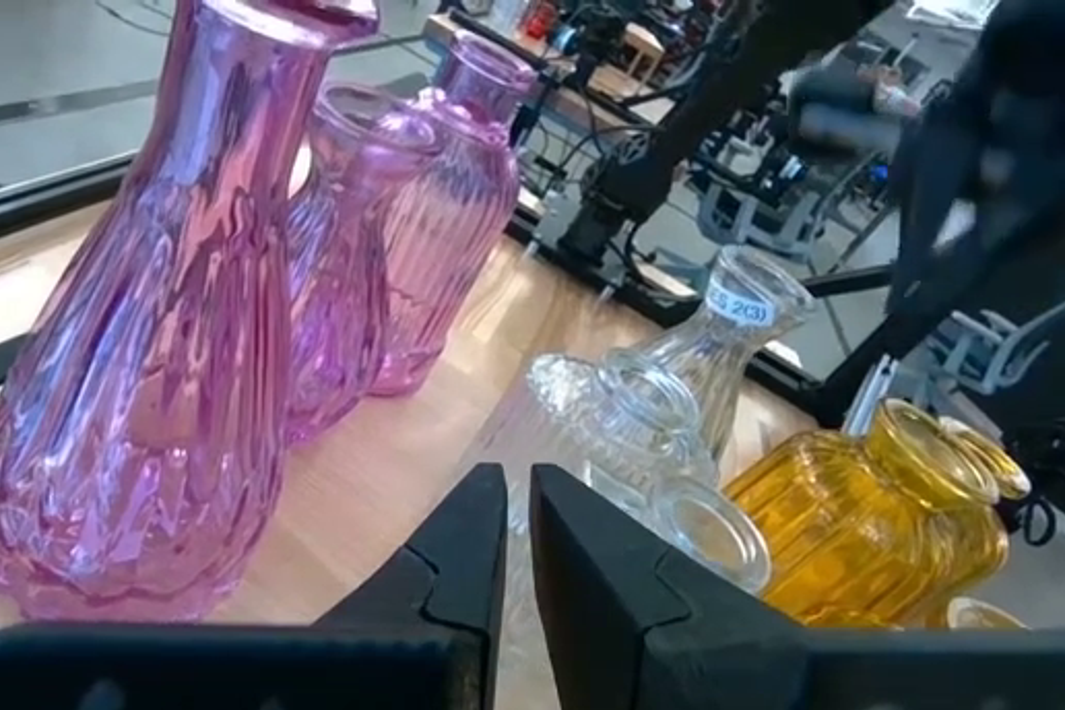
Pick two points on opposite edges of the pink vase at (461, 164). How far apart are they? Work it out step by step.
Real size ≈ 13.2 cm
Endpoints: (413, 391), (488, 42)
Apparent size = √((488 - 413)² + (391 - 42)²) = 357 px
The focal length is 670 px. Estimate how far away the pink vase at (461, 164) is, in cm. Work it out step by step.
Depth = focal length · real size / apparent size = 670 · 13.2 / 357 = 24.8 cm
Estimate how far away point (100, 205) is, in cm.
51.9
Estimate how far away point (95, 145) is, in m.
2.173
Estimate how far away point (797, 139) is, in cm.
34.6
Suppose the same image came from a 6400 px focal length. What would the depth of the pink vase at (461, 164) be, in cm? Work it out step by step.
Depth = focal length · real size / apparent size = 6400 · 13.2 / 357 = 236.6 cm
